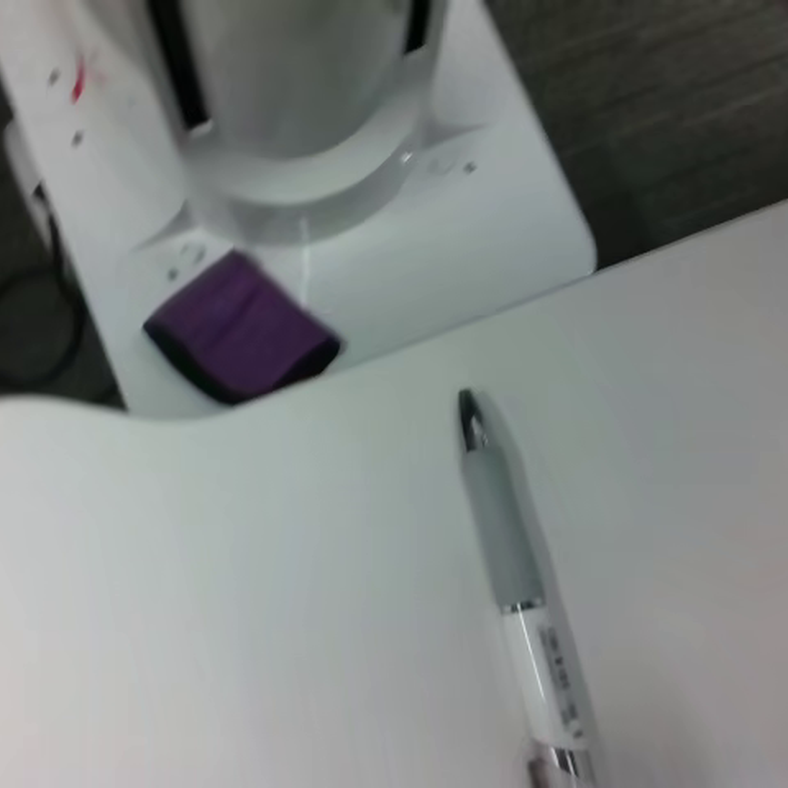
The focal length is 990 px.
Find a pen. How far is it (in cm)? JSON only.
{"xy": [540, 668], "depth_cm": 23.6}
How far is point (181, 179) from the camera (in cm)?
72.3
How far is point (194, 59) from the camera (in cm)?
55.7
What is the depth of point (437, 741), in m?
0.24
